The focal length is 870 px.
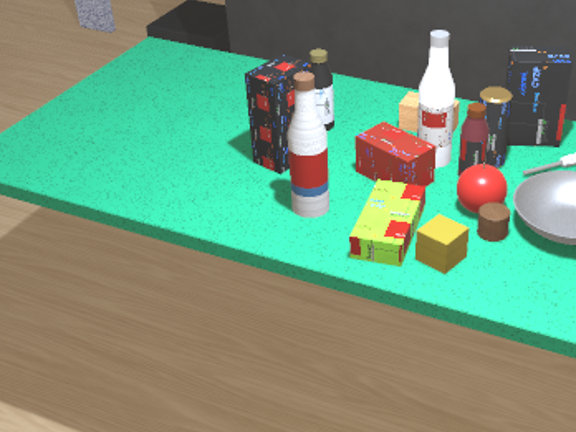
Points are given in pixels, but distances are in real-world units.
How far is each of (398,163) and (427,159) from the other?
0.178 feet

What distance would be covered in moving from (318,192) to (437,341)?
0.82 metres

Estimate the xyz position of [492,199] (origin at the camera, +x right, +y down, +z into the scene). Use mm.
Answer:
(316, -27, 1321)

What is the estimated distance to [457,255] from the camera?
4.113 ft

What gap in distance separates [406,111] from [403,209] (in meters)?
0.31

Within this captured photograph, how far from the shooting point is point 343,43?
7.041 ft

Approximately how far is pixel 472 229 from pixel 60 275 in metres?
1.34

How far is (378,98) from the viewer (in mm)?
1699

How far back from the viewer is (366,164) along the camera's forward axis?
1456 millimetres

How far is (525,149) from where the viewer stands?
1.52 meters

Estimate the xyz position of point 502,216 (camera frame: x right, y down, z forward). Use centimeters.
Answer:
(32.4, -0.1, 128.6)

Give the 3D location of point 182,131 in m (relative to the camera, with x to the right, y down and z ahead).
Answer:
(-0.190, -0.154, 1.631)

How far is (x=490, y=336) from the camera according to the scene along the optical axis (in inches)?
80.26

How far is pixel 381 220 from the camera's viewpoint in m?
1.29

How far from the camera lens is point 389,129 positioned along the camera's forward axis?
145.6 centimetres

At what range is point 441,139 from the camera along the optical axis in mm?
1453
